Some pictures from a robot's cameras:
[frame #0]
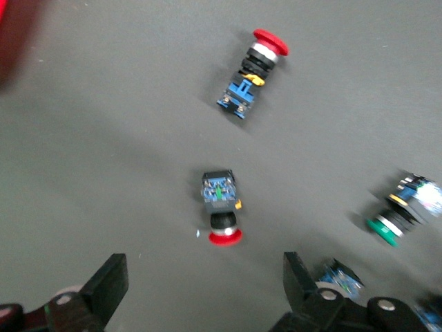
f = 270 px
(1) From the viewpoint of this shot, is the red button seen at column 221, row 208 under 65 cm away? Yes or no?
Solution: Yes
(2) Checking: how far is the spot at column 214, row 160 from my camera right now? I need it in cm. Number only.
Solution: 30
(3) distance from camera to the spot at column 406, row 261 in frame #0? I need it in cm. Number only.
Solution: 33
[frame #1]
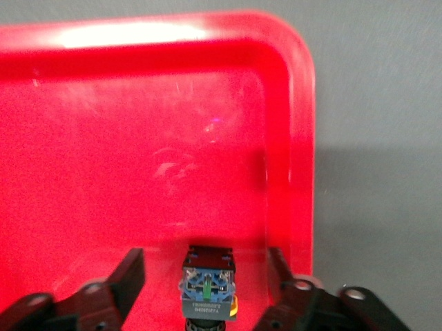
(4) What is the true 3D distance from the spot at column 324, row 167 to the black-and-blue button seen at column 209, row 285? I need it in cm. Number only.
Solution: 11
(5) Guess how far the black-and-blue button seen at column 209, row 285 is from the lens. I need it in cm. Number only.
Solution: 17
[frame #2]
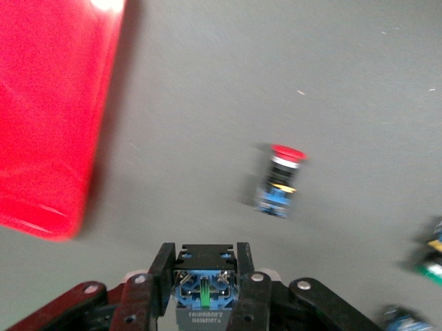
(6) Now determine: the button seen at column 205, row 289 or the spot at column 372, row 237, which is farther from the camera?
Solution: spot at column 372, row 237
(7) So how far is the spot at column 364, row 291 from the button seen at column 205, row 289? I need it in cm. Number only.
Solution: 31
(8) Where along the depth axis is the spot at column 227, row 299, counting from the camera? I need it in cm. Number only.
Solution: 15
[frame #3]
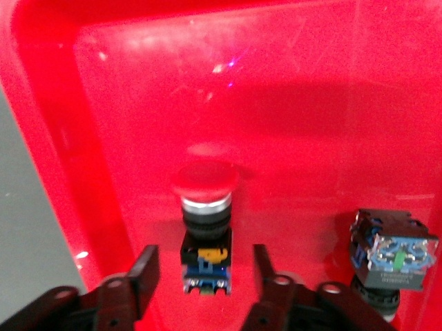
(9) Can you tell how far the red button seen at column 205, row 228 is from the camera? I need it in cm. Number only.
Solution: 15
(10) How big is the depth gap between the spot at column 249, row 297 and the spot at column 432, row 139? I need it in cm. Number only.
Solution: 6
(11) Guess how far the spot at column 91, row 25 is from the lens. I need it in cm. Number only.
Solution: 14
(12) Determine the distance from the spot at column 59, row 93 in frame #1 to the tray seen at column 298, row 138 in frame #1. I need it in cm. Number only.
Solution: 16
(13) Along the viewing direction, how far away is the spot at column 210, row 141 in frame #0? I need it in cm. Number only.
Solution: 30
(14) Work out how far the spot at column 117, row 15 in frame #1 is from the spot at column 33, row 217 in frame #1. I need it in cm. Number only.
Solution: 15
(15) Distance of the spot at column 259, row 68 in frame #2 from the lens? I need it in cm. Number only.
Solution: 30
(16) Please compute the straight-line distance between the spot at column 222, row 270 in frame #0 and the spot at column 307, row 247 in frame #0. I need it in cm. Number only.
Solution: 11
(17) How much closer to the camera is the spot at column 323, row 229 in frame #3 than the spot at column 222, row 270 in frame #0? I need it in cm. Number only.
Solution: 16
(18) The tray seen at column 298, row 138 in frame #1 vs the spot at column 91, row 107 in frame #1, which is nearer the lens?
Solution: tray seen at column 298, row 138 in frame #1
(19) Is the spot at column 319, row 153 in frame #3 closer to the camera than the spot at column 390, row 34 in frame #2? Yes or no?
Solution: Yes
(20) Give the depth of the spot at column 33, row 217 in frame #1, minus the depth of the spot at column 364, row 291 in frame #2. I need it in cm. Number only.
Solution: -16
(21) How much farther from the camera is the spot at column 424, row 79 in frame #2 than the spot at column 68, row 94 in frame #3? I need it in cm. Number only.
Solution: 15
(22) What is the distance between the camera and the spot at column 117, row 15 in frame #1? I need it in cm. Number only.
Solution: 17
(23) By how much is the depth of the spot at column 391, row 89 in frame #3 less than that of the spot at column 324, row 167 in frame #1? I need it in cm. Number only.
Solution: 4
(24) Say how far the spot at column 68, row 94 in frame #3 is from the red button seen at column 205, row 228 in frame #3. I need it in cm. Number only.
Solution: 11
